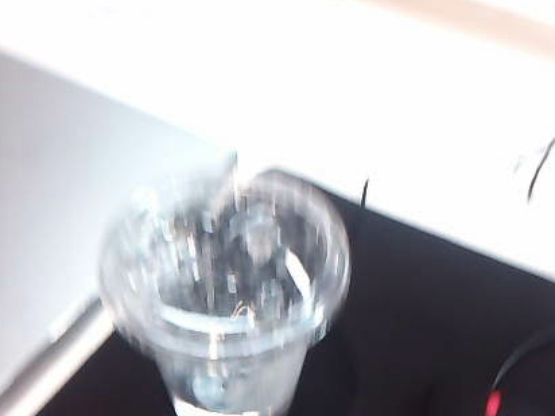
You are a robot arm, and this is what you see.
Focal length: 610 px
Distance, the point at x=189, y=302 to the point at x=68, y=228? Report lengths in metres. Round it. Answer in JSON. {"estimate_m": 0.18}
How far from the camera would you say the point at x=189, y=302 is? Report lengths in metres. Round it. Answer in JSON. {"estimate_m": 0.23}
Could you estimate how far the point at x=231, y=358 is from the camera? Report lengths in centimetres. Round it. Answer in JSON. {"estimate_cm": 21}
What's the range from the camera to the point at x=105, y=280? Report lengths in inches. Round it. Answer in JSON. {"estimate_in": 9}
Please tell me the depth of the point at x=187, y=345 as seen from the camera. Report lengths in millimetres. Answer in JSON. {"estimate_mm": 212}
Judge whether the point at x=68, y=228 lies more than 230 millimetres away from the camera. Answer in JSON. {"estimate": true}
